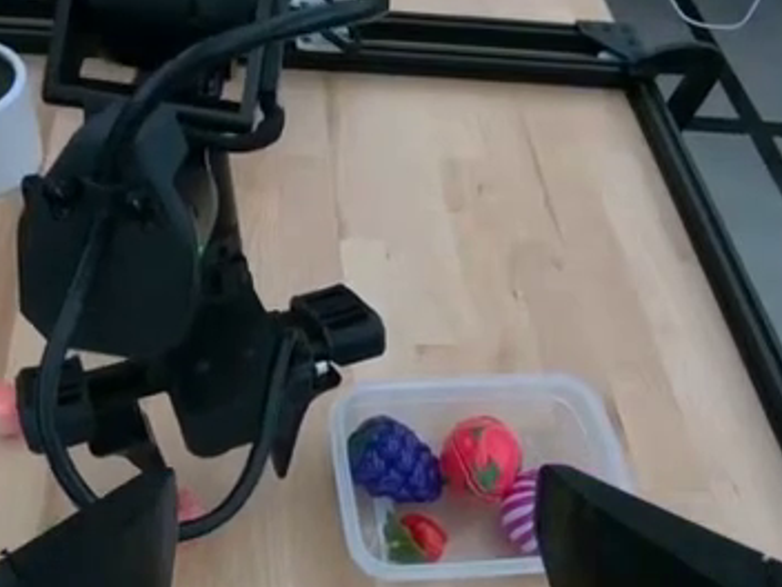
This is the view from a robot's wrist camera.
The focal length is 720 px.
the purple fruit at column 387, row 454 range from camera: 424 millimetres
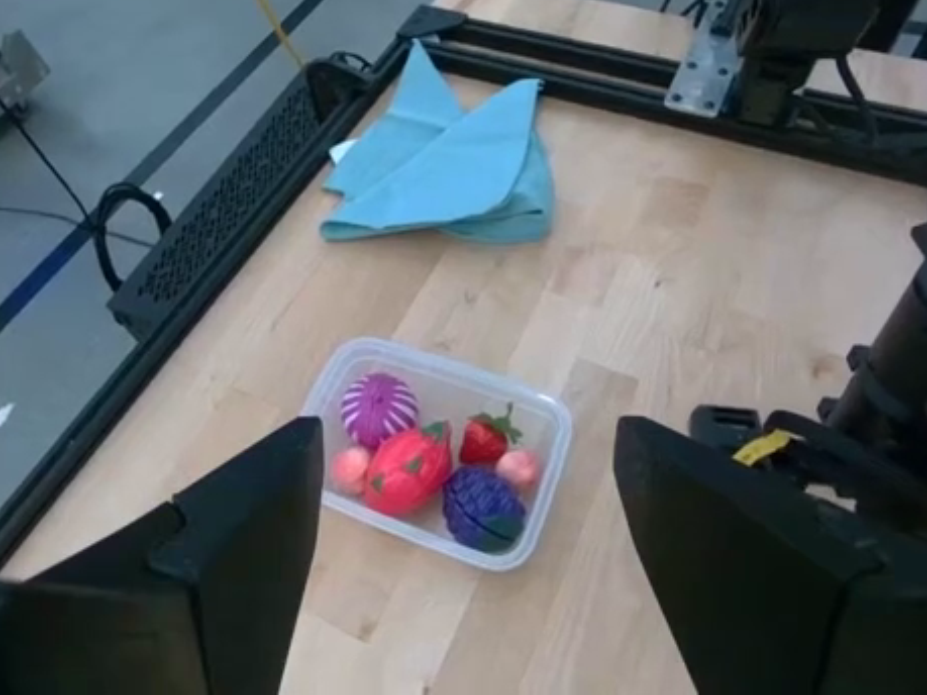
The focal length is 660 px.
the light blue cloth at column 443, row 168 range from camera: 602 millimetres
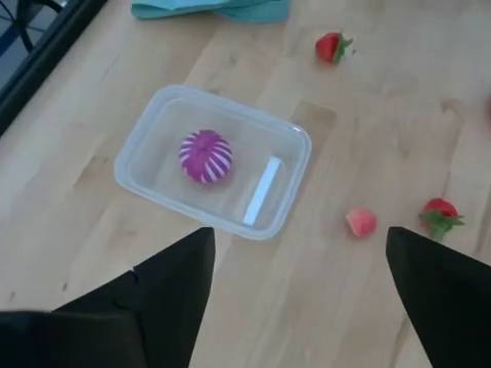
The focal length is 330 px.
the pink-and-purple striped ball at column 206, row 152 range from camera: 331 millimetres
